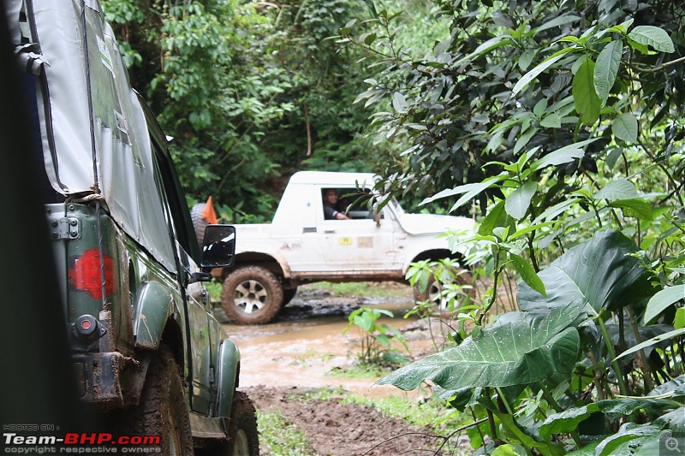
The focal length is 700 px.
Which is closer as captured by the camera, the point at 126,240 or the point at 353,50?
the point at 126,240

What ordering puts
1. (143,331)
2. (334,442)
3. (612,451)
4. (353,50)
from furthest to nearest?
(353,50) > (334,442) > (143,331) > (612,451)

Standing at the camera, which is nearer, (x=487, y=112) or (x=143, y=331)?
(x=143, y=331)

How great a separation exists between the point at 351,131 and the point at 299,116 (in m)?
1.55

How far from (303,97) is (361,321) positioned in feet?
39.8

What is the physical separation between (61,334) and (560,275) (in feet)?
5.50

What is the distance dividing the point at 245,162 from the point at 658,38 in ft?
52.0

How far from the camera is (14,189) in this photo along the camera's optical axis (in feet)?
5.76

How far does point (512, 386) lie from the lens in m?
2.26

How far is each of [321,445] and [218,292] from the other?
31.9ft

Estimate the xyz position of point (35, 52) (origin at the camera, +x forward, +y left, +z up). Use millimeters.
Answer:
(2094, 925, 529)

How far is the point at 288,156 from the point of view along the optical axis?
1964 cm

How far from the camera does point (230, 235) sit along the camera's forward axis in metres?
3.59

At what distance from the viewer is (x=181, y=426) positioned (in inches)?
95.3

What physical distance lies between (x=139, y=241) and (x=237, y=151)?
14.5 meters

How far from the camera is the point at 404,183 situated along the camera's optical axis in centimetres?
353

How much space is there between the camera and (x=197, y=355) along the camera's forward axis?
3146mm

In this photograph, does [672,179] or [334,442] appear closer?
[672,179]

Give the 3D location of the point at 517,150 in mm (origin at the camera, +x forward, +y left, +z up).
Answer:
(2617, -659, 293)

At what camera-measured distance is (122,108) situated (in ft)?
8.55

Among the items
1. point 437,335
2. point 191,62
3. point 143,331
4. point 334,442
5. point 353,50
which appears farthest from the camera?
point 353,50

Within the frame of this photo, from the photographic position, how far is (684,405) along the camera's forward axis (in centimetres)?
167

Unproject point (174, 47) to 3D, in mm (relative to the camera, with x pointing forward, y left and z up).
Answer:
(13281, 3214, 3452)
